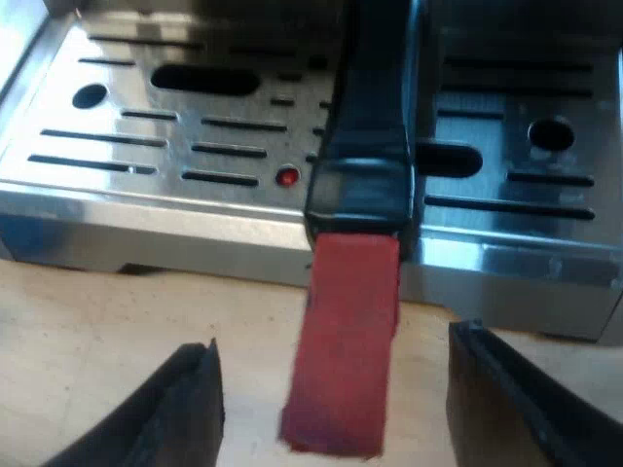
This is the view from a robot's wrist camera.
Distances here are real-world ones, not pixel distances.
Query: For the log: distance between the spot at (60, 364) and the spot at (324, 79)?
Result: 0.192 meters
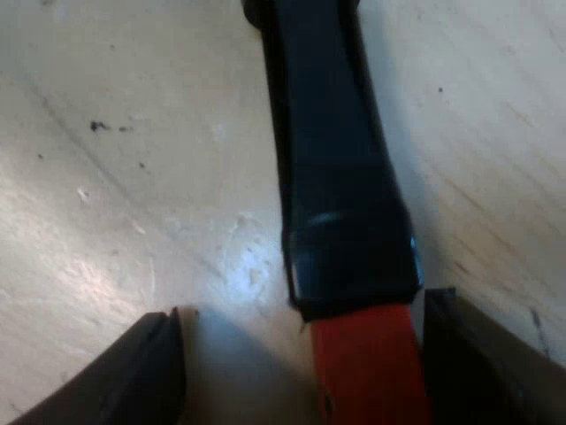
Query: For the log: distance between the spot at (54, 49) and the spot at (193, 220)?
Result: 0.055 meters
